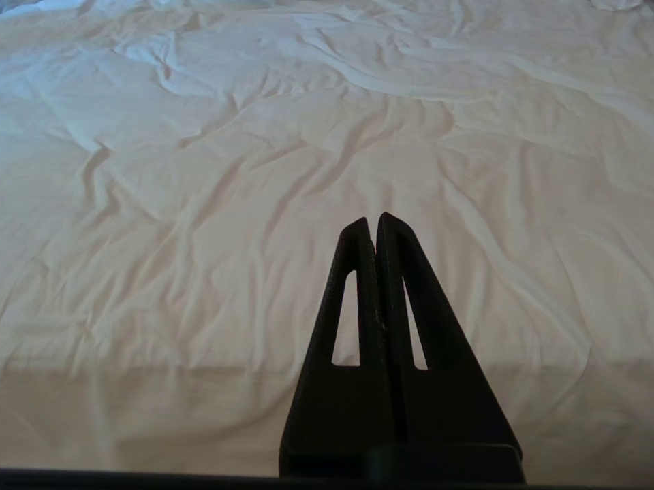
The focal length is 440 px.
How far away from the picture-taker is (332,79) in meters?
0.708

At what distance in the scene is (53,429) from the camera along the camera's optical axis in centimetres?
33.8

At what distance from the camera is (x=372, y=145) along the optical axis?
545 millimetres

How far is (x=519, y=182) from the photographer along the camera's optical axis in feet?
1.554

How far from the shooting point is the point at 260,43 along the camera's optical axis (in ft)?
2.742

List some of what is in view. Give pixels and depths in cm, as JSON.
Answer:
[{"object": "duvet", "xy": [238, 171], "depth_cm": 50.5}]

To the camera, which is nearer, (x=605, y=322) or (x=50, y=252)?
(x=605, y=322)

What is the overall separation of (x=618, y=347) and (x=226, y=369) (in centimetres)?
30.2

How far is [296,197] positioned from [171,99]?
328 mm

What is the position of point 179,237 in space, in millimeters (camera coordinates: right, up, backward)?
(-142, 7, -428)

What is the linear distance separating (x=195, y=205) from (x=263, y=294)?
0.471 ft

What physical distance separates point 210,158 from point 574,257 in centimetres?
40.1

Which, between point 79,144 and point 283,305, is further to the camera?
point 79,144

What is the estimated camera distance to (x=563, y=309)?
0.356 meters

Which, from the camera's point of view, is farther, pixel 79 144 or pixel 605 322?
pixel 79 144

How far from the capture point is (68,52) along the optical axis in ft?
2.678

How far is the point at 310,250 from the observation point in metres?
0.404

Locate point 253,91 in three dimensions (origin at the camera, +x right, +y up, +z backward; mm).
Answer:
(-112, 235, -680)
